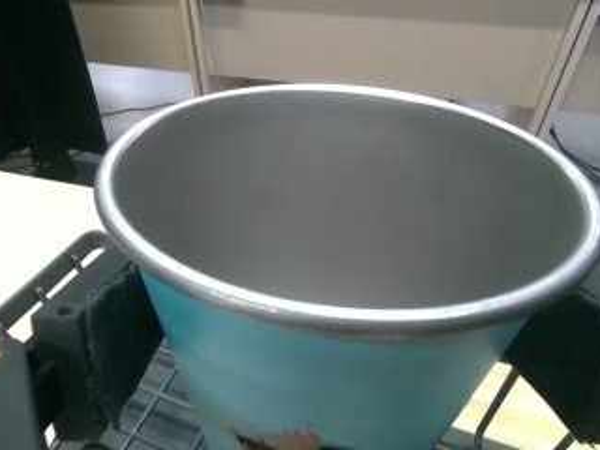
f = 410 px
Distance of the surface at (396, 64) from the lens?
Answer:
131.3 cm.
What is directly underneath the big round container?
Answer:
A dark wire grid or rack is underneath it.
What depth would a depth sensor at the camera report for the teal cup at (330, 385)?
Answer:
5.5 cm.
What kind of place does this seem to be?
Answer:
An indoor room, like an office or lab
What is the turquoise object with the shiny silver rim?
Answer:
It is an open metal cup or bucket that looks empty inside.
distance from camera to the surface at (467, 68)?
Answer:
126.5 cm.
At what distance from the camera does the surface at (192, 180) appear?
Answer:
9.6 cm.
